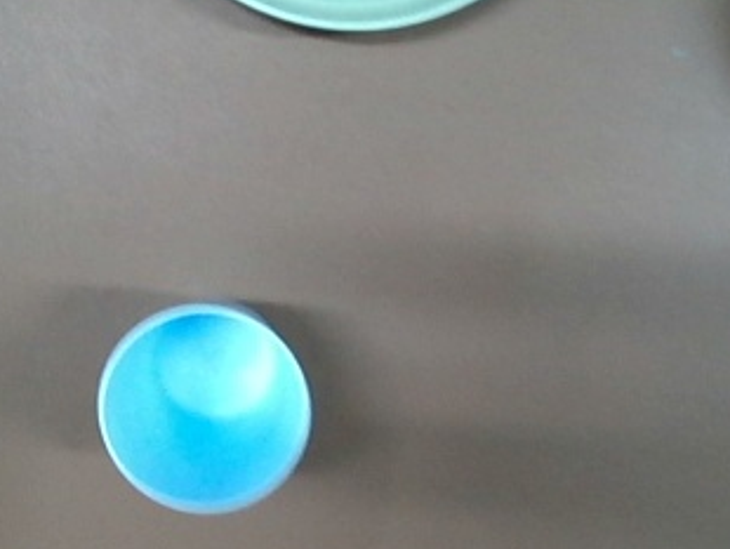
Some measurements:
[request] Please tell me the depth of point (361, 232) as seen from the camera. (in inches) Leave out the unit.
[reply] 15.9
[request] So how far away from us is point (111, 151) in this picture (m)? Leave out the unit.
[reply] 0.389
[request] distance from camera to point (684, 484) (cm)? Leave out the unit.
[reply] 43.3
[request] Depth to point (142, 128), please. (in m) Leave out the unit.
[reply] 0.389
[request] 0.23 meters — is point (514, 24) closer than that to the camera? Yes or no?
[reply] no
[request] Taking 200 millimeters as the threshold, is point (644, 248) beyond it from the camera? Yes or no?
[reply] yes
